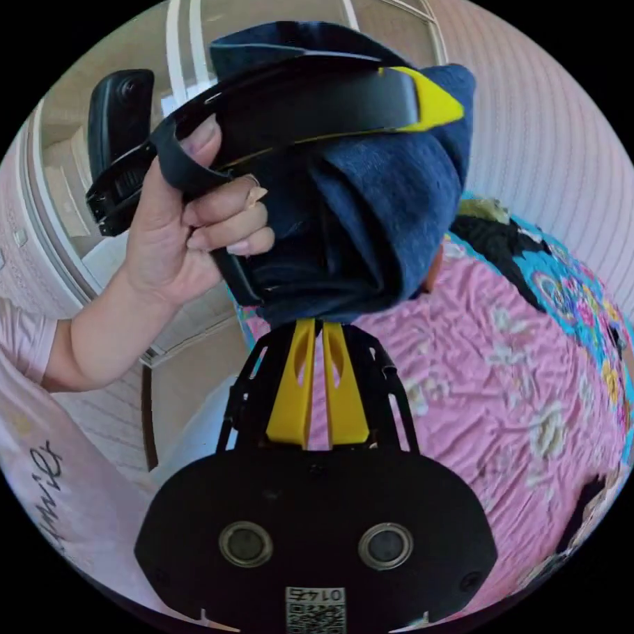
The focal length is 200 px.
1. Distance of pixel (189, 325) from the lens?
around 140.3 cm
2. Calculate the distance from pixel (427, 389) to pixel (189, 325).
around 165.1 cm
3. In this picture, how far from the camera is pixel (169, 383)?
around 134.0 cm
4. the camera and pixel (373, 319) more than 30 cm apart?
yes
5. Pixel (403, 353) — depth?
around 48.1 cm
6. What depth would a depth sensor at the camera report for pixel (469, 396)?
around 37.7 cm
